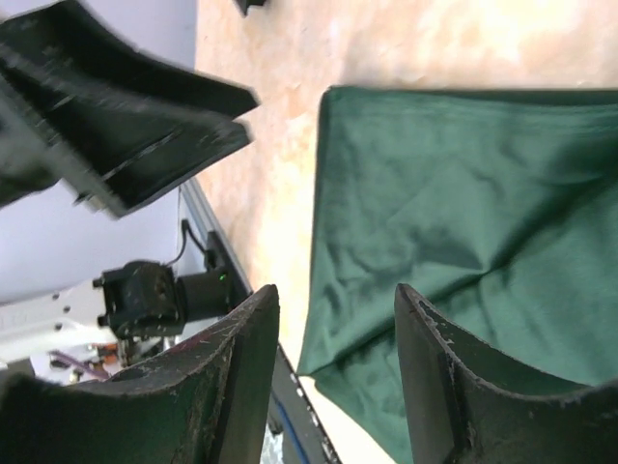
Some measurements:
Seen from the camera, point (312, 398) lies at a depth of 15.7 in.
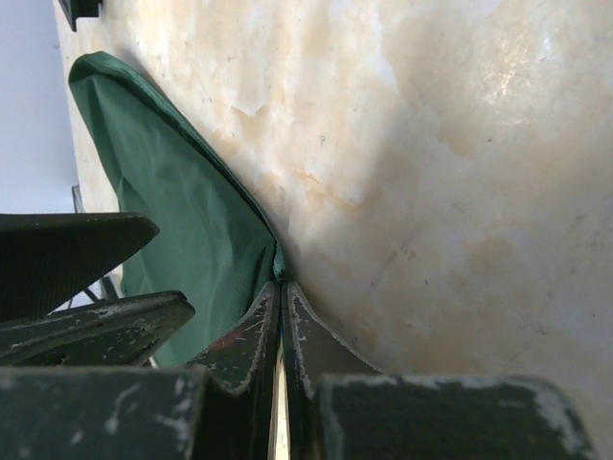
Seen from the camera, point (290, 59) lies at a depth of 4.9 in.
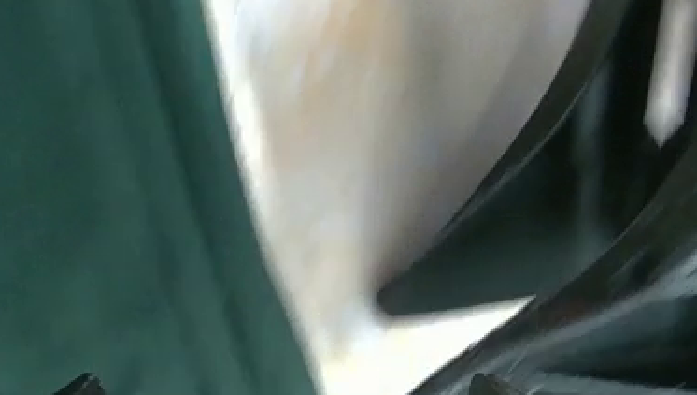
Seen from the camera, point (389, 118) lies at a depth of 9.4 in.
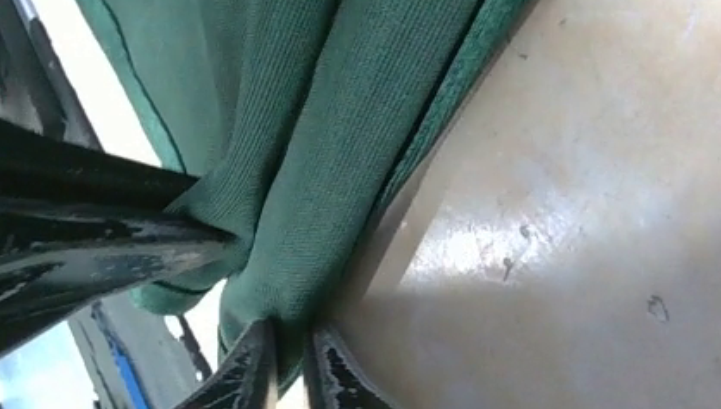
Seen from the camera, point (9, 294) lies at a depth of 4.6 in.
